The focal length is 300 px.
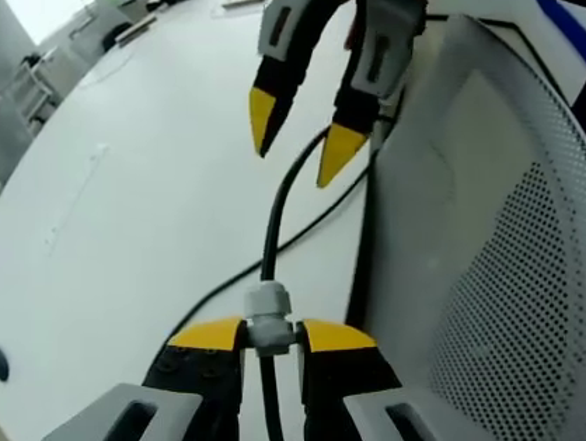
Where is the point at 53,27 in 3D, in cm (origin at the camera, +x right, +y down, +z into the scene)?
(-273.9, -214.1, 203.3)

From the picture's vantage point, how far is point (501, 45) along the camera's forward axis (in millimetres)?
141

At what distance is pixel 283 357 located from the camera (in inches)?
11.68

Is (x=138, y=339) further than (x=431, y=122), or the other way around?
(x=138, y=339)

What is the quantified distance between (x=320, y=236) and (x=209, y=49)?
0.64 metres

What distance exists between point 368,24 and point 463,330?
197 millimetres

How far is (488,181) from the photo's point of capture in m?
0.17

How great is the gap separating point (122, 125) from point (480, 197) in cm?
72.2

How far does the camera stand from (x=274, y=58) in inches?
6.31

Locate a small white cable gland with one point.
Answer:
[268,316]

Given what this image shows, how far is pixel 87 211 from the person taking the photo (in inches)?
19.19

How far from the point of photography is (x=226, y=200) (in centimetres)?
41.7

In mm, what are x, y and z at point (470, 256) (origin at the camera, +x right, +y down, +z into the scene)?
(126, 29, 185)

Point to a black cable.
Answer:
[275, 219]

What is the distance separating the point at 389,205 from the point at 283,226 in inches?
5.18

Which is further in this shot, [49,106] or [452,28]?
[49,106]

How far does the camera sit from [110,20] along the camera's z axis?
1.13m

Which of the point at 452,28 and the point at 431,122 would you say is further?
the point at 431,122

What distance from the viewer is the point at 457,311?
0.18 meters
